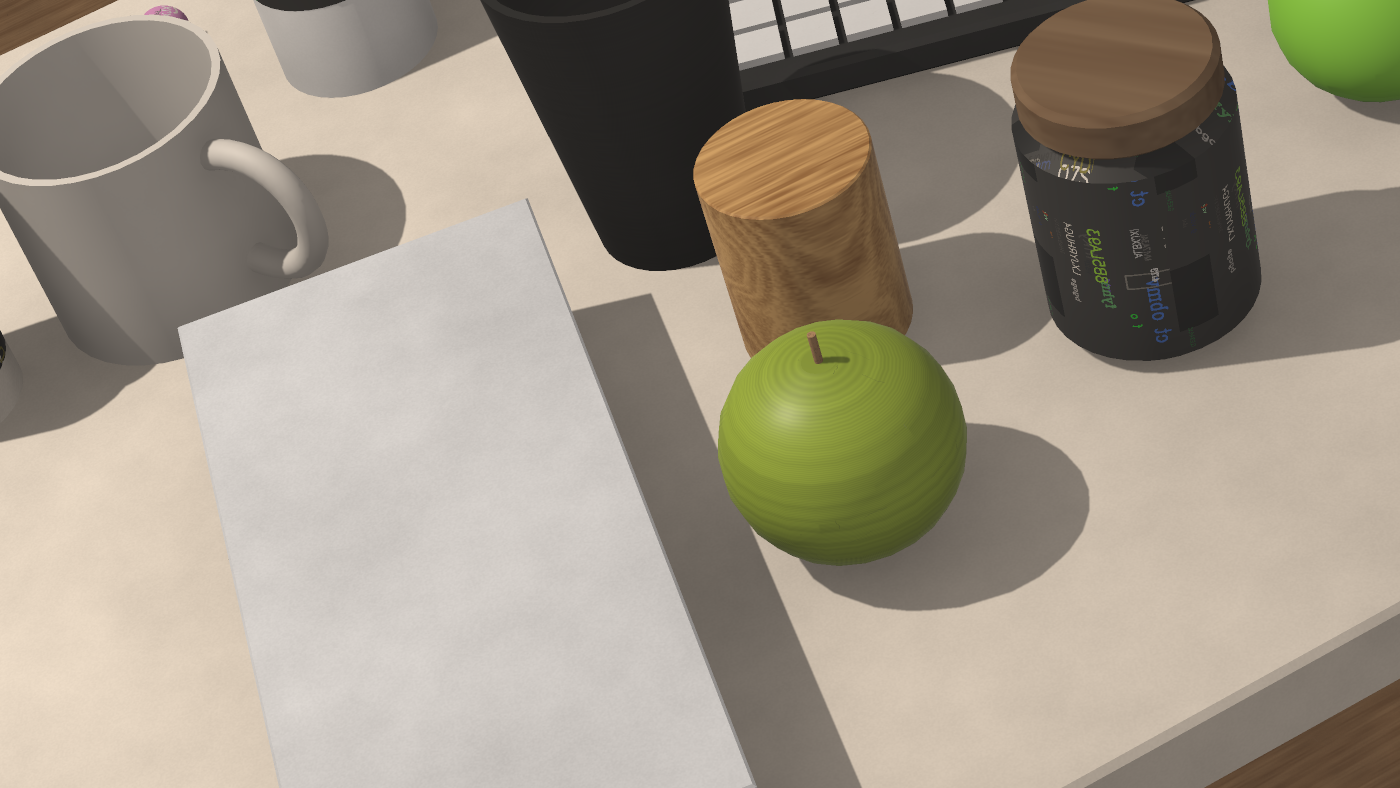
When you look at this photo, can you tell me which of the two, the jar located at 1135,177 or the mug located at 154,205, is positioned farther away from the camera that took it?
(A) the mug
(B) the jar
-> A
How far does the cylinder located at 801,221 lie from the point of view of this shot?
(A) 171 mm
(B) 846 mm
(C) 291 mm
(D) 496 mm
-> B
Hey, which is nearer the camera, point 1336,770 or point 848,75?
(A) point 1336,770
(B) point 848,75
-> B
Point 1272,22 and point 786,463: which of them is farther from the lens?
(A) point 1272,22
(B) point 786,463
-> A
